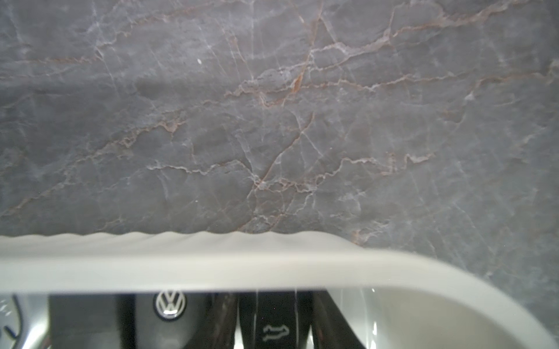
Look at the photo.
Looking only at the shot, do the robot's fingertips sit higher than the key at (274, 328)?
Yes.
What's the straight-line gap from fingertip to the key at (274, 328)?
2.0 cm.
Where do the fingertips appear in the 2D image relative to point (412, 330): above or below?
Above.
